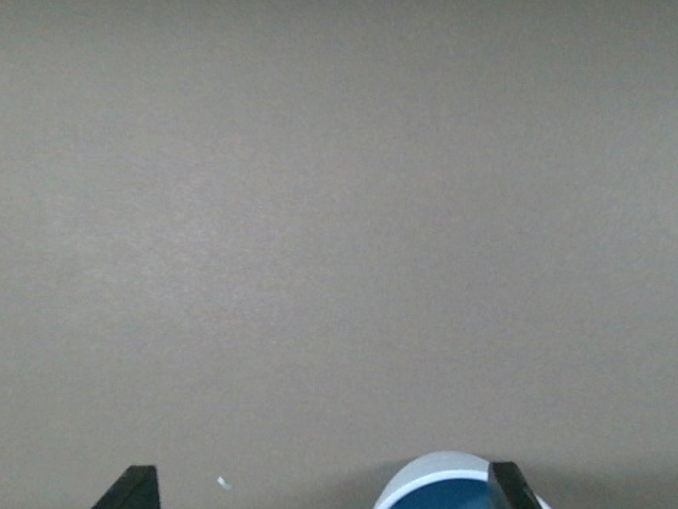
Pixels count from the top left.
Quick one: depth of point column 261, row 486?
294mm
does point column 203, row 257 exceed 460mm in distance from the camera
nope
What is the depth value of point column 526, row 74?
314mm
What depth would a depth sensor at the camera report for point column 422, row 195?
310mm
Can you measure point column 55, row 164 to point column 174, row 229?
84mm
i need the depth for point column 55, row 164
339mm
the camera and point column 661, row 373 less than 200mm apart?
nope
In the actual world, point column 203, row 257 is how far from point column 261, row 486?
129mm
